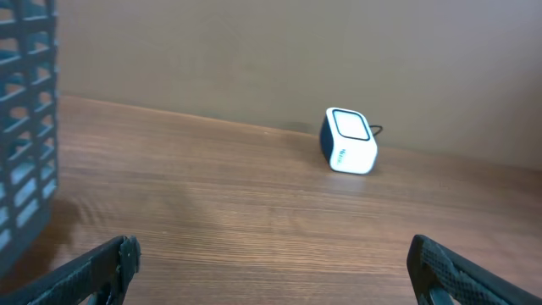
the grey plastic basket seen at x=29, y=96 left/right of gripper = left
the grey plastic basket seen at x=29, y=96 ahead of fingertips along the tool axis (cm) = 12.7
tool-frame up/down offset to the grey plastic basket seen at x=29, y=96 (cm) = up: 2.2
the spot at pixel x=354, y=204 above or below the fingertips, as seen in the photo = above
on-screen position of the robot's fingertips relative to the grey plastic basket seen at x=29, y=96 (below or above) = below
